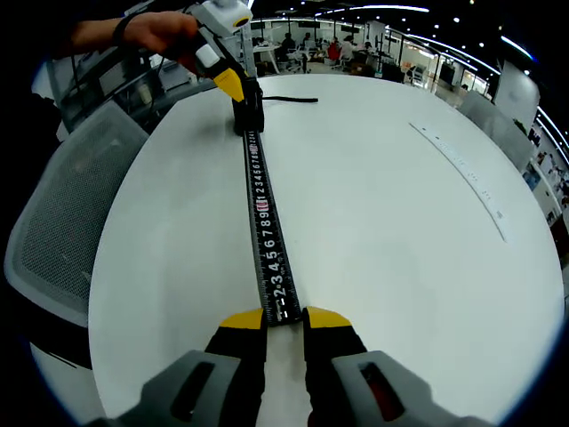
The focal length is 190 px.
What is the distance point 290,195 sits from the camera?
0.629 ft

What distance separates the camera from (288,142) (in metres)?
0.249

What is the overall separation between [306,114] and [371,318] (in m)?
0.329

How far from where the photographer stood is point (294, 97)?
0.370m

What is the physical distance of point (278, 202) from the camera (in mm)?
187

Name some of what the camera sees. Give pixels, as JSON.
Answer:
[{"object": "grey mesh chair", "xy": [61, 231]}]

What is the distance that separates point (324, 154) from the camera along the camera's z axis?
0.231 m

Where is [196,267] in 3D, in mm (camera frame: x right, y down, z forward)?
(-81, 42, 150)

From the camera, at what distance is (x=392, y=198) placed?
184mm

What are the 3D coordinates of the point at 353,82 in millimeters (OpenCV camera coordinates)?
(223, -468, 483)

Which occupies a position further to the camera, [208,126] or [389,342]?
[208,126]

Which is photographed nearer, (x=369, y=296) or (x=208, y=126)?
(x=369, y=296)

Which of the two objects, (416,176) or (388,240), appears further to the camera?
(416,176)

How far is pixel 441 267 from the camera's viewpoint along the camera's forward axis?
0.134m

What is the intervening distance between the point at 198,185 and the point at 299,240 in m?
0.141

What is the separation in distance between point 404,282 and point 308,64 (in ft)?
18.325

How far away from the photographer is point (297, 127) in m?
0.275

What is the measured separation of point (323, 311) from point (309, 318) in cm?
1.0
